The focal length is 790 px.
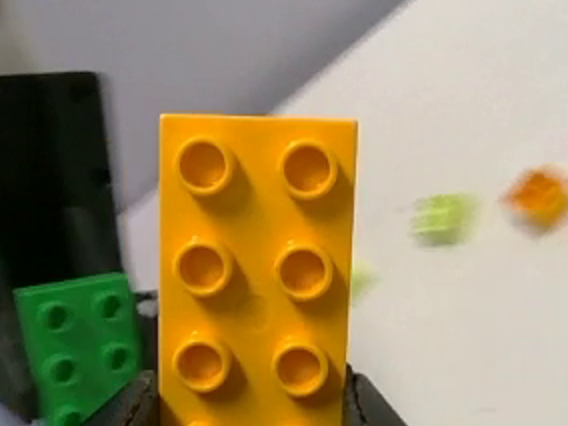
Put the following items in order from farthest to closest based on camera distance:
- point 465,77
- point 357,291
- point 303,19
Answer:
1. point 303,19
2. point 465,77
3. point 357,291

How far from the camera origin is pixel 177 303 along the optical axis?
12.9 centimetres

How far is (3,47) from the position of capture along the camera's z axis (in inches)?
11.37

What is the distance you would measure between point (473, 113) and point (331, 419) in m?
0.54

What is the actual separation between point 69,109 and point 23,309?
0.286 feet

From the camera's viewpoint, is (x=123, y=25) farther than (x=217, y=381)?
Yes

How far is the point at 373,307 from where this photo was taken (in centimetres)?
58.5

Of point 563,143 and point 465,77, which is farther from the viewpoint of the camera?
point 465,77

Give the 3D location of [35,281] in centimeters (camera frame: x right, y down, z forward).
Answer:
(-9.0, 2.5, 28.3)

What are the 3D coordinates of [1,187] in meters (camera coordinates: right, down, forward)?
(-0.100, -0.009, 0.280)

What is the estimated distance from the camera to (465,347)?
0.51m

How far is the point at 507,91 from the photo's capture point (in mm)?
621

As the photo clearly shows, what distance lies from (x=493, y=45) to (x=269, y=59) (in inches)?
10.95

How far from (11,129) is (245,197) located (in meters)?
0.18

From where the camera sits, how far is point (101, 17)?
810 mm

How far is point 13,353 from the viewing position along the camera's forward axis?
0.738 ft

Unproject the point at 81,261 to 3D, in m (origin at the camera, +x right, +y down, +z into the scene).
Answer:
(-0.068, 0.016, 0.265)

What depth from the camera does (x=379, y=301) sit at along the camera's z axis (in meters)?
0.59

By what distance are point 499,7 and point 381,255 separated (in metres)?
0.24

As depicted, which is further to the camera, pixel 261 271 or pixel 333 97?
pixel 333 97

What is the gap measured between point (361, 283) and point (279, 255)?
0.49m

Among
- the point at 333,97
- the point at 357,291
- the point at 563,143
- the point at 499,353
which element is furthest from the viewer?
the point at 333,97

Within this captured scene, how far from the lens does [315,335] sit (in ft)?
0.42
